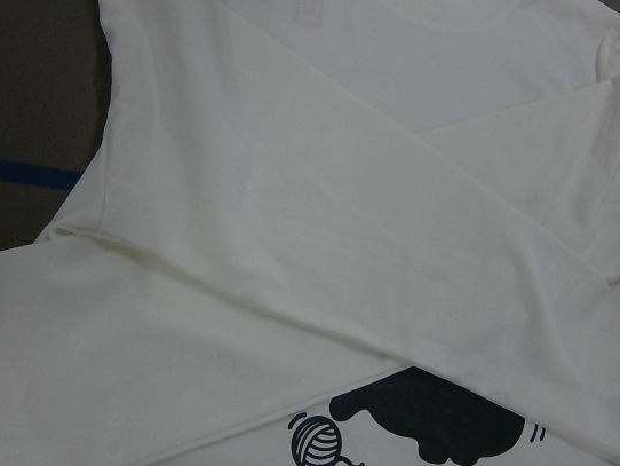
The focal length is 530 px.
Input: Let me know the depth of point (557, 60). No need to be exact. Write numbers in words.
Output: four hundred twenty-nine millimetres
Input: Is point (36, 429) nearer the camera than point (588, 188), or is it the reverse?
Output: point (36, 429)
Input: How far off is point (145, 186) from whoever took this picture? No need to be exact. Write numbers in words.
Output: two hundred eighty-one millimetres
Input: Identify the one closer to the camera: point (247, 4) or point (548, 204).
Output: point (247, 4)
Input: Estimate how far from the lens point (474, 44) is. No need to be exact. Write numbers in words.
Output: three hundred ninety-three millimetres
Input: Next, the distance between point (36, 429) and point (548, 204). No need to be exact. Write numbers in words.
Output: three hundred sixty-two millimetres
